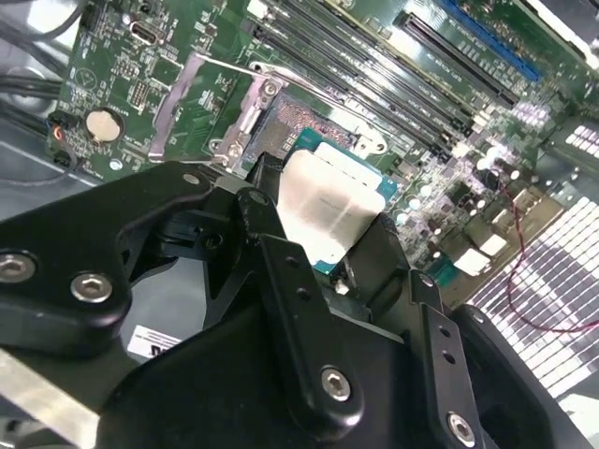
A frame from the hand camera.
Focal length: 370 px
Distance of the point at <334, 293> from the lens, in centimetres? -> 31.4
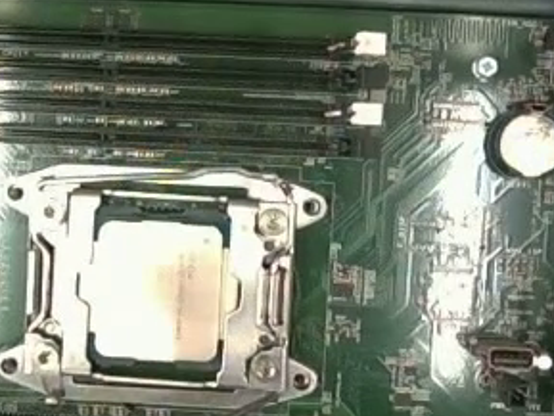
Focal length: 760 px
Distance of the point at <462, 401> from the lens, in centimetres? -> 25.9
